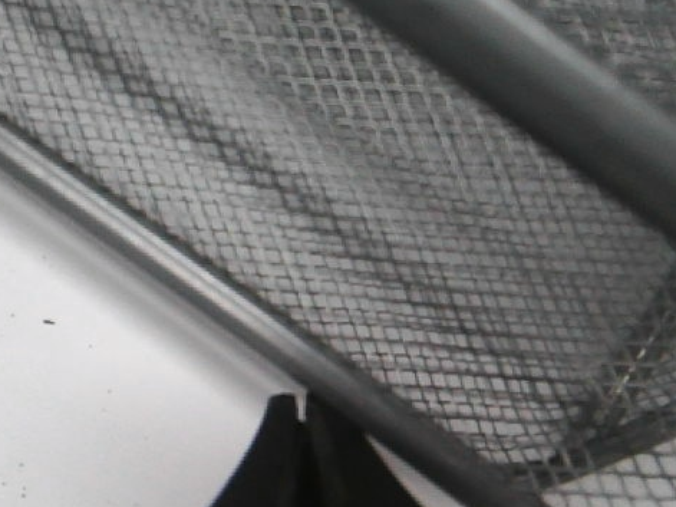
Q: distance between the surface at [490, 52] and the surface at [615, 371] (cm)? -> 13.6 centimetres
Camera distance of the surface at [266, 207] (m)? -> 0.196 metres
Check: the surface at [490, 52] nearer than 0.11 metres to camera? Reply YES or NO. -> YES
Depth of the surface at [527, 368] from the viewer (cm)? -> 19.7 centimetres
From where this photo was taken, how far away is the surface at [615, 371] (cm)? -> 19.3 centimetres
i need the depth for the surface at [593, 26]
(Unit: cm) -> 11.3 centimetres
